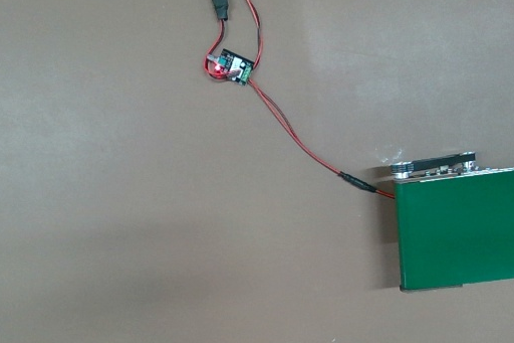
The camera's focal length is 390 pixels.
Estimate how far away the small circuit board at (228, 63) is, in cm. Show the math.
Actual span ≈ 5.1 cm
Edge pixels: (217, 58), (249, 74)
Span in pixels = √((249 - 217)² + (74 - 58)²) = 36 px
Depth = focal length · actual span / span in pixels = 390 · 5.1 / 36 = 55.2 cm
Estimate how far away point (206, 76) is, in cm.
56.2
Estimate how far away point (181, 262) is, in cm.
61.3
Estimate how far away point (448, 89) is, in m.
0.553
